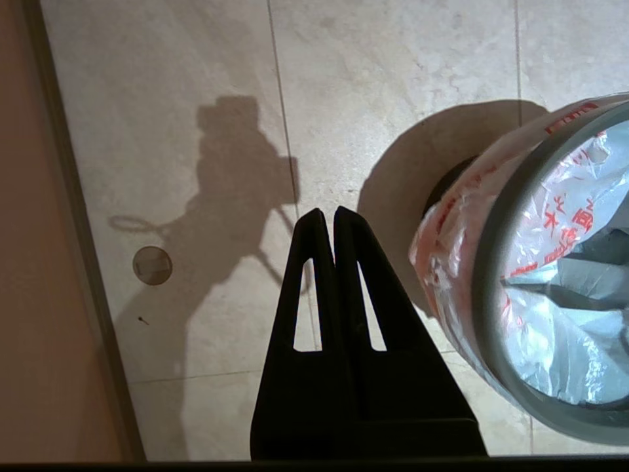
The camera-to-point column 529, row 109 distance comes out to 59 cm.
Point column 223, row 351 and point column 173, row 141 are 33 cm apart.
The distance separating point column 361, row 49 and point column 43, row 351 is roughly 56 cm.
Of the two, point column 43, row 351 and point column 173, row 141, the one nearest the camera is point column 43, row 351.
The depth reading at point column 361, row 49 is 58 cm.
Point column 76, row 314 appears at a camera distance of 57 cm.
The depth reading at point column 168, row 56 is 59 cm.
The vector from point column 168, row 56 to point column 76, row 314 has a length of 38 cm.
